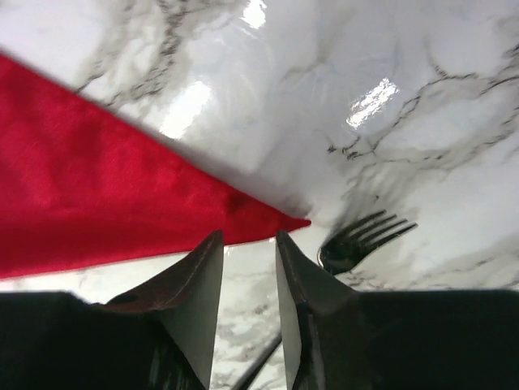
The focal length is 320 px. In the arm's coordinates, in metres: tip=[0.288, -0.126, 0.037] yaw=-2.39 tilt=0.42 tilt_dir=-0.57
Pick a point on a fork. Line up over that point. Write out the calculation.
Fork: pixel (341, 253)
Spot straight below the gripper: (253, 219)
Error right in the picture ≈ 0.048 m
Error up in the picture ≈ -0.024 m
Picture right, in the arm's axes = (cos(yaw), sin(yaw)) = (cos(-2.39), sin(-2.39)) = (-0.731, -0.683)
Picture up, in the arm's axes = (-sin(yaw), cos(yaw)) = (0.683, -0.731)
Move = error right * picture right + error up * picture up = 0.048 * (-0.731, -0.683) + (-0.024) * (0.683, -0.731) = (-0.051, -0.015) m
New position = tip + move = (0.288, -0.126) + (-0.051, -0.015) = (0.237, -0.141) m
Length of the move = sqrt((-0.051)^2 + (-0.015)^2) = 0.053 m
Lined up already (within 0.02 m)? 0.053 >= 0.02, so no
